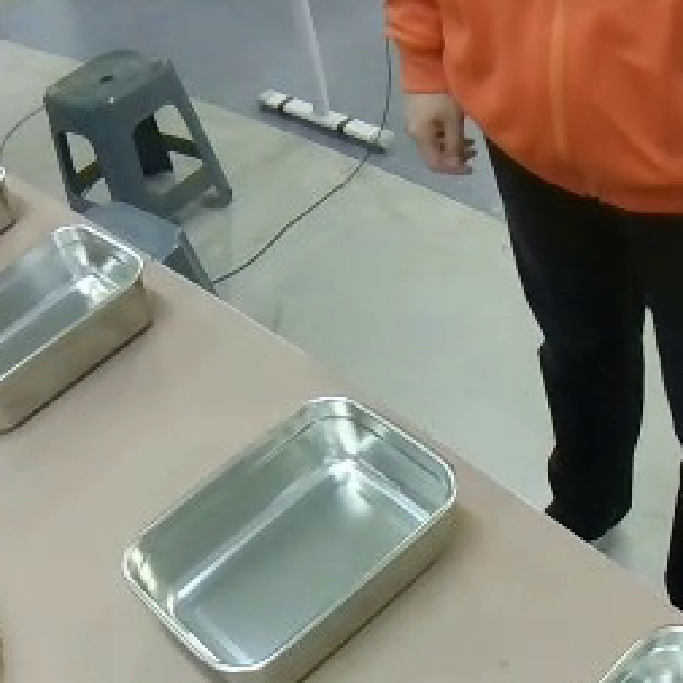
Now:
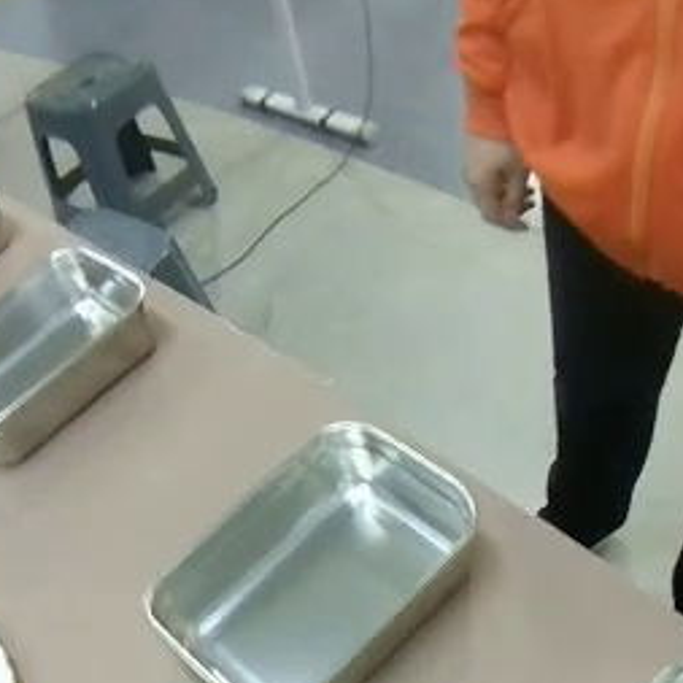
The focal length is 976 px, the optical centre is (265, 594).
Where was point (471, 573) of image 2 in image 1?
[450, 547]
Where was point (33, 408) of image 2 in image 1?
[27, 375]
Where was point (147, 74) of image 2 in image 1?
[165, 72]
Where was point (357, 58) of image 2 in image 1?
[378, 67]
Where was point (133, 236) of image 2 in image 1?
[146, 228]
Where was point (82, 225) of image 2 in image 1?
[95, 216]
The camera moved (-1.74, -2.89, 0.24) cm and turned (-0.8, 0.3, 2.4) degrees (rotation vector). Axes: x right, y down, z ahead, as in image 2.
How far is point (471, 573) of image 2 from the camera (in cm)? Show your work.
Match in image 1: (450, 547)
Lens distortion: small
Corrected for the turn = (450, 547) rotated by (0.8, -0.3, -2.4) degrees = (442, 526)
Disparity in y = 526 - 573 = -47 px
Pixels from centre = 526 - 594 = -68 px
Depth = (focal length * move down - pixels from centre * move ahead) / disparity = (976 * (-2.89) - (-68) * 0.24) / (-47) = (-2820.64 - (-16.32)) / (-47) = -2804.32 / (-47) = 59.7 cm
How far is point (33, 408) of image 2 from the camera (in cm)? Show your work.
Match in image 1: (27, 375)
Lens distortion: too large to triangulate
Estimated depth ≈ 71.0 cm
